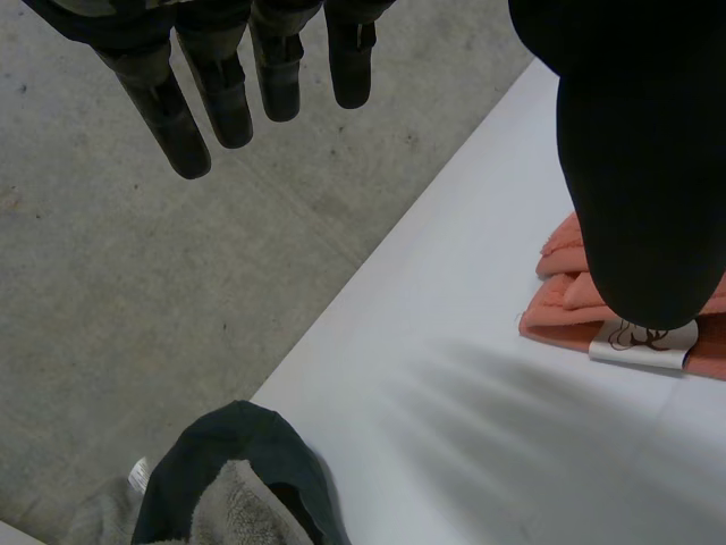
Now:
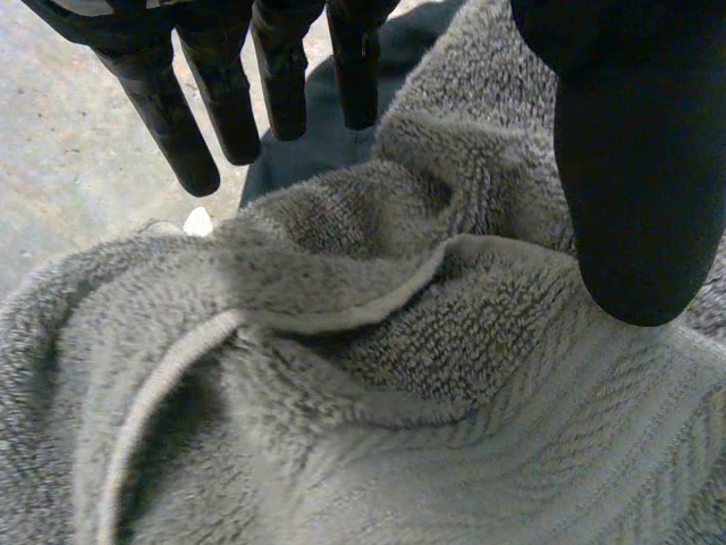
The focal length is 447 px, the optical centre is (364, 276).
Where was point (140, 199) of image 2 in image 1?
[113, 419]
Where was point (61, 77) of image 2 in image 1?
[59, 342]
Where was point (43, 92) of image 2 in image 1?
[46, 354]
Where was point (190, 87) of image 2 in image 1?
[152, 335]
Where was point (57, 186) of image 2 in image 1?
[51, 418]
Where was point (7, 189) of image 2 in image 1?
[15, 424]
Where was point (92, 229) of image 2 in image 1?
[76, 446]
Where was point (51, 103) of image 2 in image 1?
[51, 361]
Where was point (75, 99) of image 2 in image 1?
[68, 355]
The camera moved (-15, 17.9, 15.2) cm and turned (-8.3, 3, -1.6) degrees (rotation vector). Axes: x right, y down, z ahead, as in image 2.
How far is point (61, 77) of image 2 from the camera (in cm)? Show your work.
In image 1: (59, 342)
Lens distortion: small
Without the rotation = (59, 342) rotated by (8.3, -3, 1.6) degrees = (26, 269)
Disparity in y = 269 - 77 = 192 px
Pixels from centre = 269 - 276 = -7 px
Depth = (focal length · move down - pixels from centre · move ahead) / disparity = (447 · 17.9 - (-7) · 15.2) / 192 = (8001.3 - (-106.4)) / 192 = 8107.7 / 192 = 42.2 cm
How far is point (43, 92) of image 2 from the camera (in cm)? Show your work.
In image 1: (46, 354)
Lens distortion: small
Without the rotation = (46, 354) rotated by (8.3, -3, 1.6) degrees = (13, 281)
Disparity in y = 281 - 92 = 189 px
Pixels from centre = 281 - 276 = 5 px
Depth = (focal length · move down - pixels from centre · move ahead) / disparity = (447 · 17.9 - 5 · 15.2) / 189 = (8001.3 - 76) / 189 = 7925.3 / 189 = 41.9 cm
